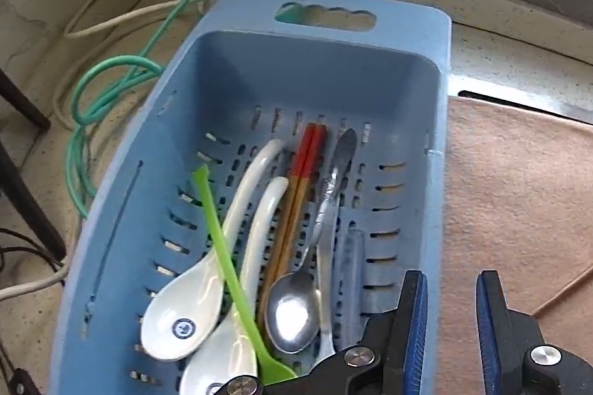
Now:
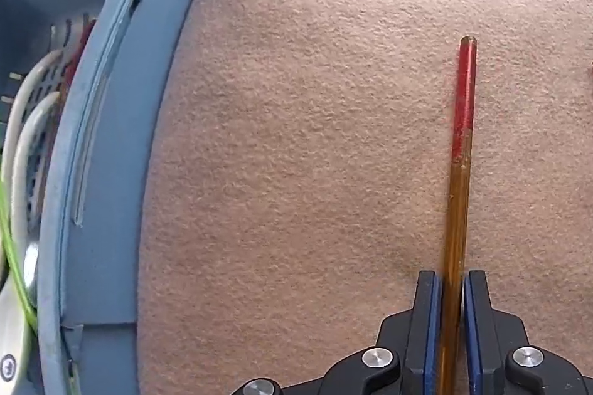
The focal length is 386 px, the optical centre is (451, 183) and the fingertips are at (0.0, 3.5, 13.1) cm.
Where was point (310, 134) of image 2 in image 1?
[521, 267]
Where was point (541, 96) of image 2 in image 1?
out of view
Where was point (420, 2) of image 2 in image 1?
[572, 185]
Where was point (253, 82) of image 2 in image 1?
[486, 228]
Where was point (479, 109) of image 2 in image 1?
out of view
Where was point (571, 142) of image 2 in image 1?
out of view
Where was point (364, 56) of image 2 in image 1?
[547, 221]
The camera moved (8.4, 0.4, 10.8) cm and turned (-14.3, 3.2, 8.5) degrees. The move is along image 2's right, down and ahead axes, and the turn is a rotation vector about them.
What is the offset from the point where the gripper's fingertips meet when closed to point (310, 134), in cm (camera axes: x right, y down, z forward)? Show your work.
In image 1: (521, 267)
Lens distortion: small
Without the rotation = (521, 267) rotated by (14.3, -3.2, -8.5) degrees = (502, 160)
Shift in x = 502 - 310 = 192 px
Pixels from centre = 502 - 451 = 51 px
Depth = (focal length × move right - pixels from centre × move ahead) / shift = (386 × 8.4 - 51 × 10.8) / 192 = (3242.4 - 550.8) / 192 = 2691.6 / 192 = 14.0 cm
Right of the camera ≈ -5.4 cm
Down from the camera ≈ -1.9 cm
From the fingertips = (right, down, depth) - fingertips = (-5.4, -1.9, 14.0) - (0.0, 3.5, 13.1) = (-5.4, -5.4, 0.9) cm
Between the fingers? no
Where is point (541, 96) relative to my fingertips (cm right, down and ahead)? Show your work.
In image 1: out of view, so can't triangulate
Estimated depth ≈ 16.6 cm
Right of the camera ≈ 4.0 cm
Down from the camera ≈ -3.9 cm
From the fingertips = (right, down, depth) - fingertips = (4.0, -3.9, 16.6) - (0.0, 3.5, 13.1) = (4.0, -7.4, 3.5) cm
Between the fingers? no
